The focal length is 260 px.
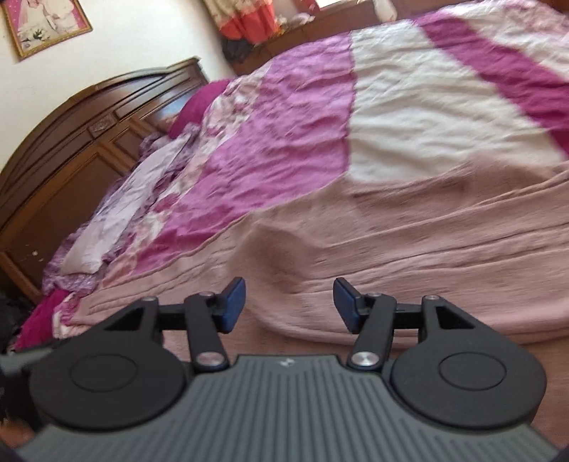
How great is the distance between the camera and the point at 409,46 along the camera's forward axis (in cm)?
65.0

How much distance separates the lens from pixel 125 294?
0.399 m

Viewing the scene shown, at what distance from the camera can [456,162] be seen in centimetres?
25.0

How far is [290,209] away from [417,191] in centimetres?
15.5

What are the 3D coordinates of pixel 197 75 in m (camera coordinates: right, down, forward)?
(-0.689, -1.113, 1.744)

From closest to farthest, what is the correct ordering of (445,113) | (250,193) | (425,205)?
1. (425,205)
2. (445,113)
3. (250,193)

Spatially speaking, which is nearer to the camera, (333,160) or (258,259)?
(258,259)

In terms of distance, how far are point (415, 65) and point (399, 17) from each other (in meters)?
1.780

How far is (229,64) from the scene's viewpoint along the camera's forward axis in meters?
2.192

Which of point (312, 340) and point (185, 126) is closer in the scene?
point (312, 340)

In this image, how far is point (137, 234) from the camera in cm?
57.6

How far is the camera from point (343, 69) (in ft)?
2.477

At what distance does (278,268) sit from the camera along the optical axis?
0.249m

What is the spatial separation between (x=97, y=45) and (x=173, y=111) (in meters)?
0.731

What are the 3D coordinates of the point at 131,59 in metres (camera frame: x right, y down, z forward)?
(-1.020, -1.053, 1.275)

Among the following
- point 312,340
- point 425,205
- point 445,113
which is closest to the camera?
point 312,340

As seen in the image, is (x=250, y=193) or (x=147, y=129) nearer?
(x=250, y=193)

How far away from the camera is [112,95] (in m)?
1.125

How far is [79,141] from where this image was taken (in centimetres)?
93.7

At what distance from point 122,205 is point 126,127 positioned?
718mm

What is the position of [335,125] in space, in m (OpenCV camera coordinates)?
(0.090, -0.180, 0.476)

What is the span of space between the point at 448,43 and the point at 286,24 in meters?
1.977

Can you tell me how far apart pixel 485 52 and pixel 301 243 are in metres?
0.670
